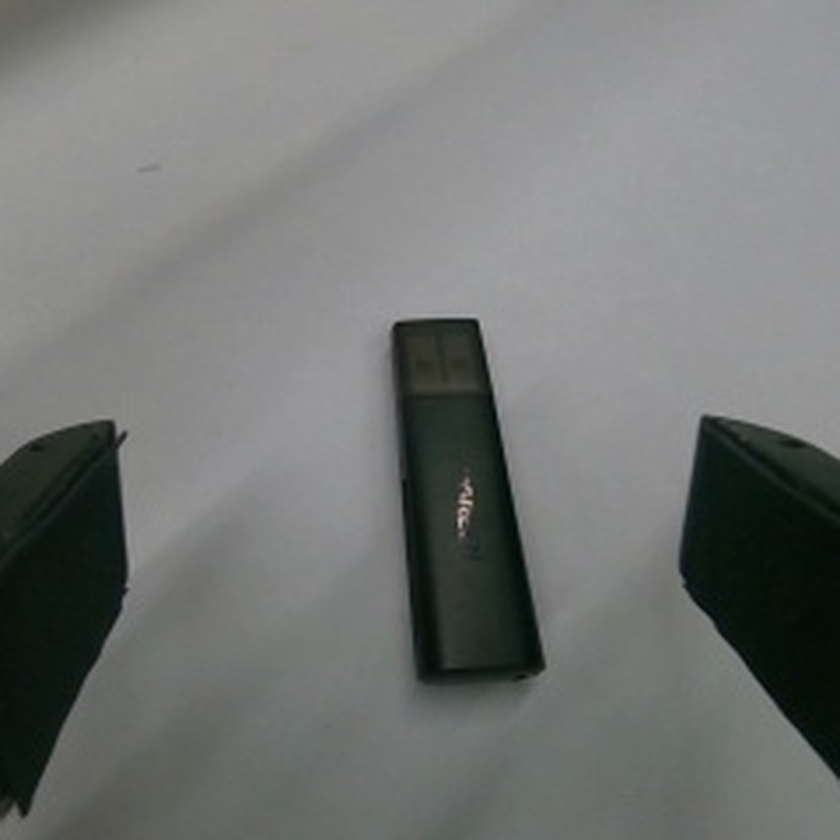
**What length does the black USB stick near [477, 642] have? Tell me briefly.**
About 6cm.

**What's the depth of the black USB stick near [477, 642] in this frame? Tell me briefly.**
Looks like 11cm.

